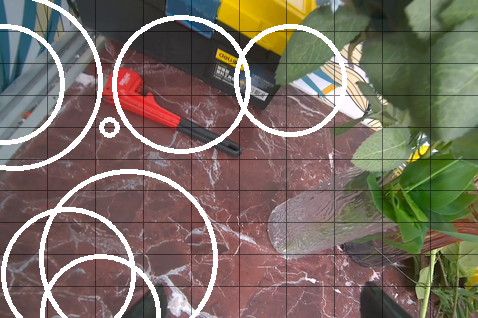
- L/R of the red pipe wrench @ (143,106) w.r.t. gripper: left
